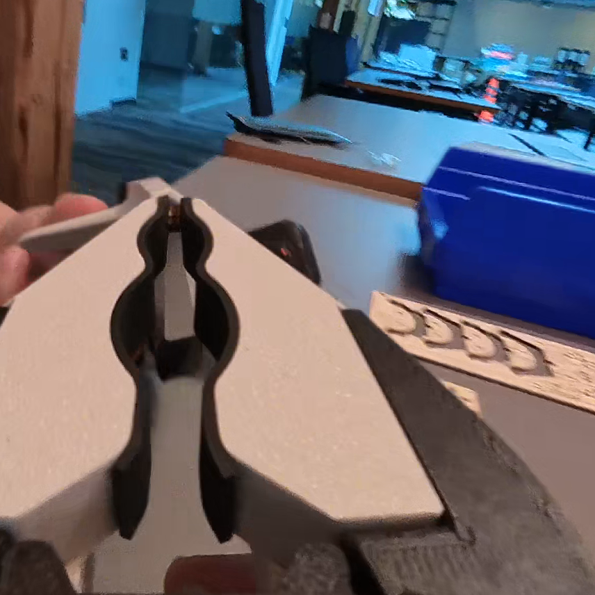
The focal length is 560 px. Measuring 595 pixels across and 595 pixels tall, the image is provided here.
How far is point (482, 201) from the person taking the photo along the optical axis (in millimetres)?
470

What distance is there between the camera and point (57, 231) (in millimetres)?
183

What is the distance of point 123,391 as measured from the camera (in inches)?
3.02

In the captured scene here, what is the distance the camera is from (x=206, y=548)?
224 millimetres

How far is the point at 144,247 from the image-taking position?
10.8 centimetres

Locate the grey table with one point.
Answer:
(577, 516)

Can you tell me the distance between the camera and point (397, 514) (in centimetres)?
7.0
